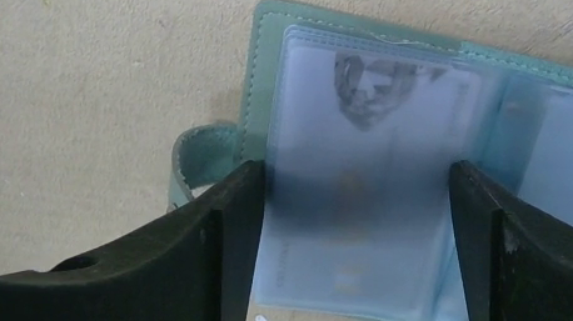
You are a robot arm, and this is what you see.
Approach-axis distance from fingertips to the white credit card at pixel column 373, row 119, please. [meters]
Answer: 0.007 metres.
To get my fingers lined up with the white credit card at pixel column 373, row 119, which way and how far do I move sideways, in meters?
Answer: 0.005 metres to the right.
